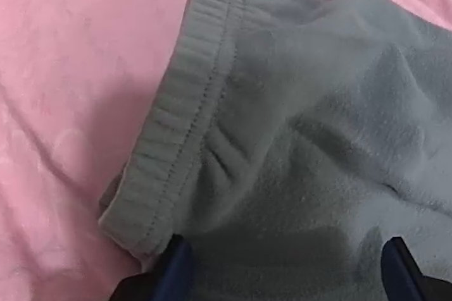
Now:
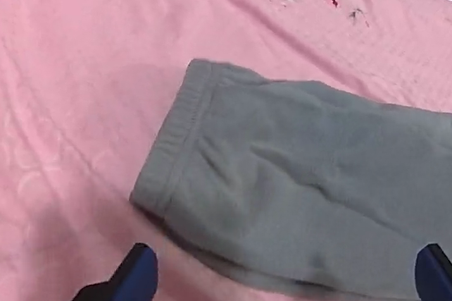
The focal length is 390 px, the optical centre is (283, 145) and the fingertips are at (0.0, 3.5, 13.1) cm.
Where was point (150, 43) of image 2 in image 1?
out of view
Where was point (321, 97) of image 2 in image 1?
[388, 28]
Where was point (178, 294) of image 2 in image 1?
out of view
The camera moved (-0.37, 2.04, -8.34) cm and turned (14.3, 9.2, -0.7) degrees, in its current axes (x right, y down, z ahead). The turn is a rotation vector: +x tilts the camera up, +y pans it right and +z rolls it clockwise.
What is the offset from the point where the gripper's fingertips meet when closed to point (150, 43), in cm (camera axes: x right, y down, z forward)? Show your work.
Same point in image 1: out of view, so can't triangulate
Depth: about 25.8 cm
Right of the camera: about -9.4 cm
Down from the camera: about -7.2 cm
Offset = (right, down, depth) - fingertips = (-9.4, -7.2, 25.8) - (0.0, 3.5, 13.1) = (-9.4, -10.7, 12.7) cm
Between the fingers? no
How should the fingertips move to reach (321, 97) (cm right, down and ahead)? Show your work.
Same point in image 1: (388, 28)
Lens distortion: too large to triangulate
Depth: about 25.1 cm
Right of the camera = (x - centre x) * depth / focal length = (321 - 283) * 25.1 / 390 = 2.4 cm
Down from the camera = (y - centre y) * depth / focal length = (97 - 145) * 25.1 / 390 = -3.1 cm
Offset = (right, down, depth) - fingertips = (2.4, -3.1, 25.1) - (0.0, 3.5, 13.1) = (2.4, -6.6, 12.0) cm
Between the fingers? no
